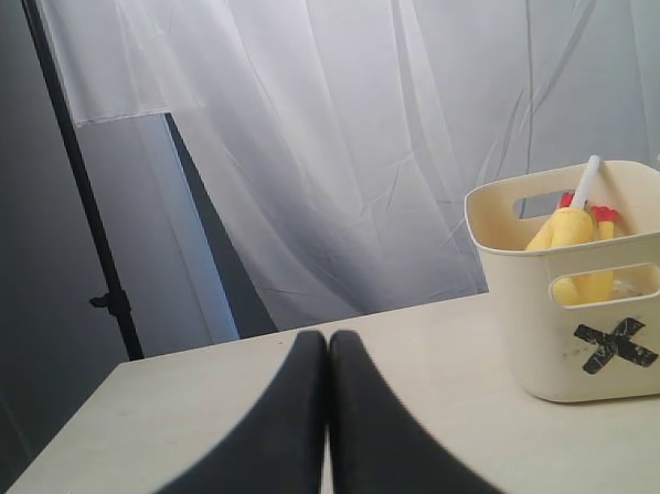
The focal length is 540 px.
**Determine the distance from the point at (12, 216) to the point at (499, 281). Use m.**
0.994

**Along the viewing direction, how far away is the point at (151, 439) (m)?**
0.572

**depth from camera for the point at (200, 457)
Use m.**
0.521

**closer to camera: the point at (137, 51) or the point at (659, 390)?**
point at (659, 390)

